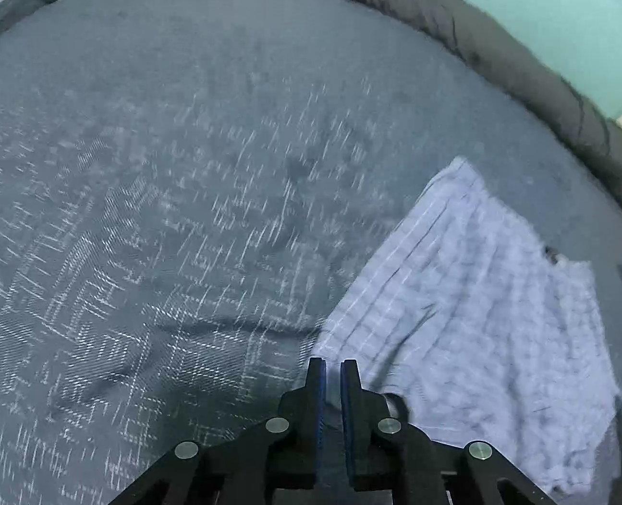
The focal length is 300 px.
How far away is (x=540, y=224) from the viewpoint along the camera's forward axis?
0.938 ft

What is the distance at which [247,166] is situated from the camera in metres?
0.17

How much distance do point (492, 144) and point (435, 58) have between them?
27.2cm

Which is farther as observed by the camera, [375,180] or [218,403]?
[375,180]

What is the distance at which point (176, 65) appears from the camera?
20.1cm

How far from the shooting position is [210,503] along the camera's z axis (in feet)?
0.17

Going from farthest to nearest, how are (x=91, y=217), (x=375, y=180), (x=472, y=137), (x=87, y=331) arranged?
(x=472, y=137) > (x=375, y=180) > (x=91, y=217) > (x=87, y=331)

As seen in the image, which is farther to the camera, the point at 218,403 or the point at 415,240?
the point at 415,240

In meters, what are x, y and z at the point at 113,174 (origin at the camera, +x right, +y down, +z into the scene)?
(-0.111, -0.047, 0.138)

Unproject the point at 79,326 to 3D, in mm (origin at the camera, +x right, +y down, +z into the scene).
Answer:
(-103, 28, 99)

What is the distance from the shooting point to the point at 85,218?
121 mm

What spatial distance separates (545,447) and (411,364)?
0.15 meters

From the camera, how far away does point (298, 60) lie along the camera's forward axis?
260mm

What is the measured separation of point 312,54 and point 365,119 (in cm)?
12.3

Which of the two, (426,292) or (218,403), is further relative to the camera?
(426,292)

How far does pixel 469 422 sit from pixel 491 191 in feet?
0.76

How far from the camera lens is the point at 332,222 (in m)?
0.17

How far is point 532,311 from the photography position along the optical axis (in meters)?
0.20

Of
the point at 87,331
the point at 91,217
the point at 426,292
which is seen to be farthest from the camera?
the point at 426,292

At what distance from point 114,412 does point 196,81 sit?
8.92 inches

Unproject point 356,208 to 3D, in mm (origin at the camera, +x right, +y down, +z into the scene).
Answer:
(28, -28, 182)

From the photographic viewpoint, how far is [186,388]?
0.346 ft

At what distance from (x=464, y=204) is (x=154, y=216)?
23.0cm
